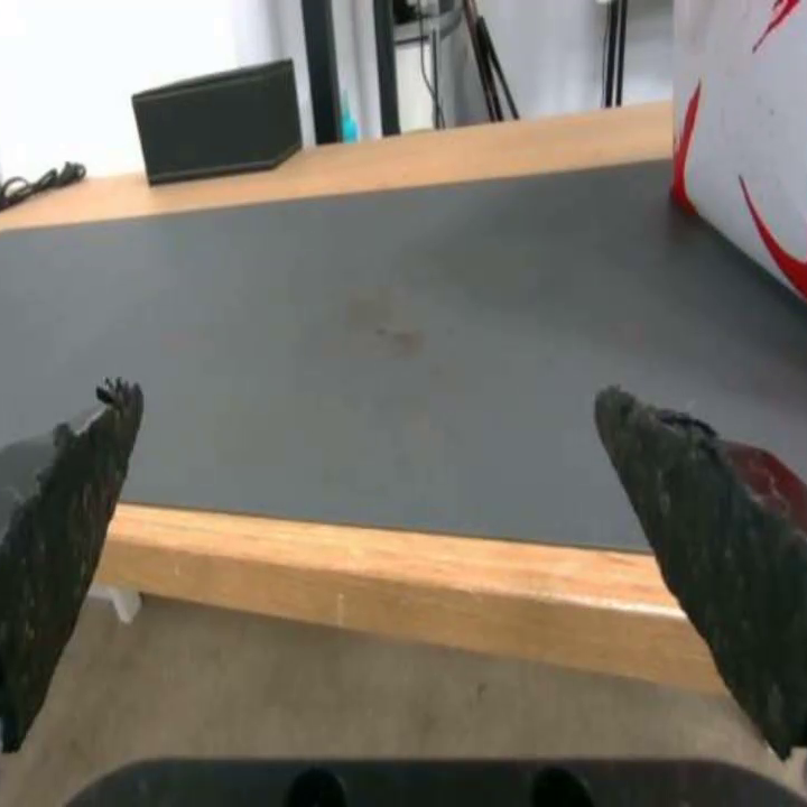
1. How long is the black box in reality?
[A] 22 centimeters [B] 40 centimeters
A
